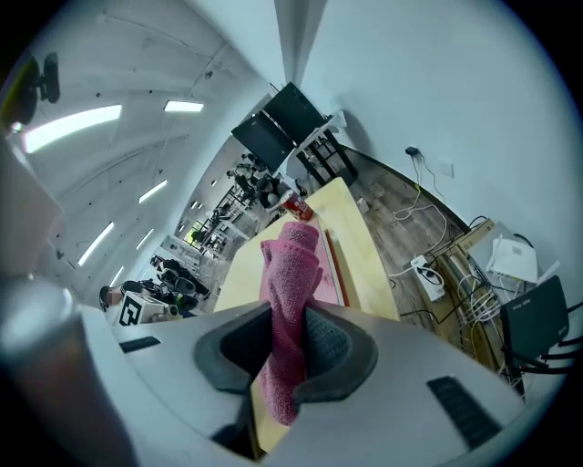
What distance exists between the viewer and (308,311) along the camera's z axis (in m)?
0.085

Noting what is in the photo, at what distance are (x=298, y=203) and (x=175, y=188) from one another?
600.8cm

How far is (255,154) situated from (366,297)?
111.2 centimetres

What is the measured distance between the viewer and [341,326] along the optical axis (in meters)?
0.061

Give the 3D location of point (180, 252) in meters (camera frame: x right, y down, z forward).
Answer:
(-4.523, 0.988, 4.838)

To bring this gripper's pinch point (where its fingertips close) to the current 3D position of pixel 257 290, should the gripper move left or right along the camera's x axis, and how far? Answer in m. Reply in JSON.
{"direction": "left", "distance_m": 0.080}

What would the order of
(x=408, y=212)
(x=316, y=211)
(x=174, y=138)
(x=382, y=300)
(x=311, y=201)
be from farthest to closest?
(x=174, y=138) > (x=408, y=212) > (x=311, y=201) > (x=316, y=211) > (x=382, y=300)

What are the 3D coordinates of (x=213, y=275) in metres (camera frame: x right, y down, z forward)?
(-2.098, 1.316, 3.433)

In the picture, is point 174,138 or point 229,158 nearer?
point 174,138

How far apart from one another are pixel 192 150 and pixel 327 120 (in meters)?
4.680

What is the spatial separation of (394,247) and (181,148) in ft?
18.998

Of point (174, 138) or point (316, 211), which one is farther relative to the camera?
point (174, 138)

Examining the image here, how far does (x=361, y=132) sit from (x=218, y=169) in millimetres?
4881

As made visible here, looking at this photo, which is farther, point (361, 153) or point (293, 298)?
point (361, 153)

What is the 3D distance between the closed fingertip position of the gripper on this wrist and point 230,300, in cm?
43.3

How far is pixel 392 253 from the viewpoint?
2.654 feet

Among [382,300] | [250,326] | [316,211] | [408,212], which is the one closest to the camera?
[250,326]

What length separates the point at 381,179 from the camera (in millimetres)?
1238

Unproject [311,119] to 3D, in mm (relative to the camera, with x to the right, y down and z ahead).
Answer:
(198, -978, 1043)

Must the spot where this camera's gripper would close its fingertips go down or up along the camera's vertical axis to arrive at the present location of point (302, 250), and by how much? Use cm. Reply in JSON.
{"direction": "up", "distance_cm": 3.7}

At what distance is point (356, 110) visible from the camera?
3.021 ft

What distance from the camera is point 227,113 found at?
10.428 ft

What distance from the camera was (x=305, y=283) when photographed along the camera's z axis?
0.094m

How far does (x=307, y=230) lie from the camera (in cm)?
10.9

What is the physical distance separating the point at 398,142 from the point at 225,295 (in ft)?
4.481

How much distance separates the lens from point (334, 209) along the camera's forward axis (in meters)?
0.320

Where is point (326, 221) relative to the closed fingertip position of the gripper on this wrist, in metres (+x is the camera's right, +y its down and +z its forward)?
(0.095, -0.070, 0.209)
